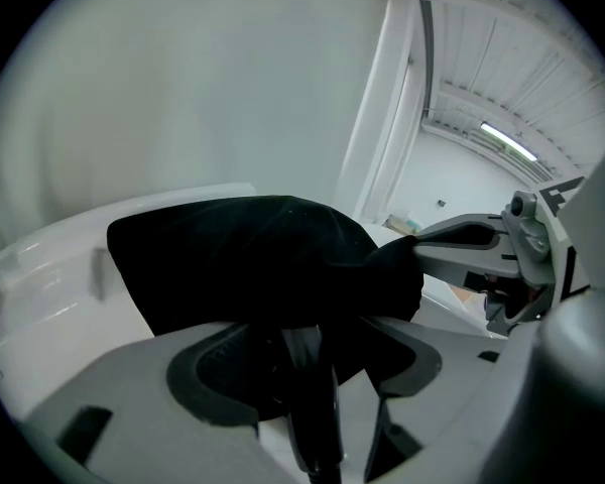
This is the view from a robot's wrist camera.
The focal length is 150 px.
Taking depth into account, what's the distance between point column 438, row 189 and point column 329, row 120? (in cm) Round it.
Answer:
373cm
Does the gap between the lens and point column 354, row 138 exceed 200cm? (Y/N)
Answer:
N
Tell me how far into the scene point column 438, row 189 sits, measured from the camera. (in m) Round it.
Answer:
2.72m
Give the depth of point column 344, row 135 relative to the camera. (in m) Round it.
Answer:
0.78m
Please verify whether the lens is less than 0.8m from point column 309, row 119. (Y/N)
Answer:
Y
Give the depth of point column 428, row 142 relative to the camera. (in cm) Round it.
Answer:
248cm
